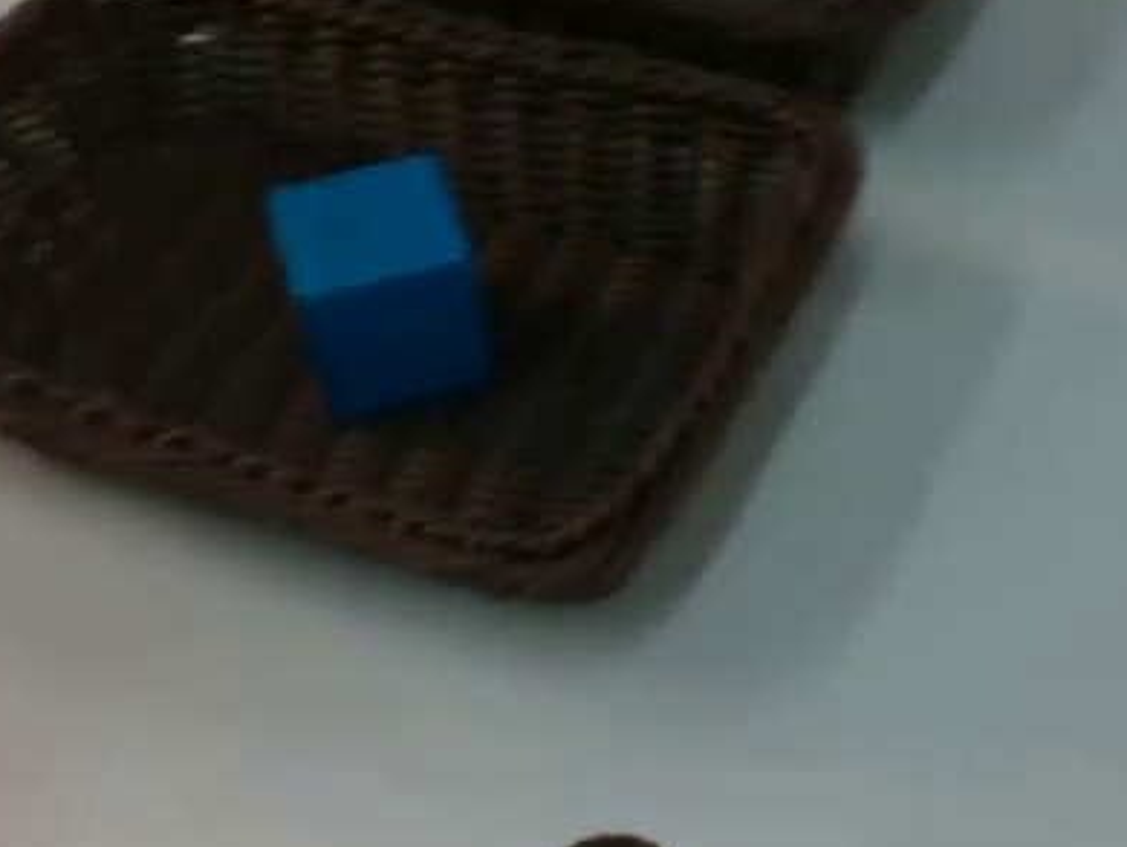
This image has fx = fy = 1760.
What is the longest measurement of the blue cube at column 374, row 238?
68 millimetres.

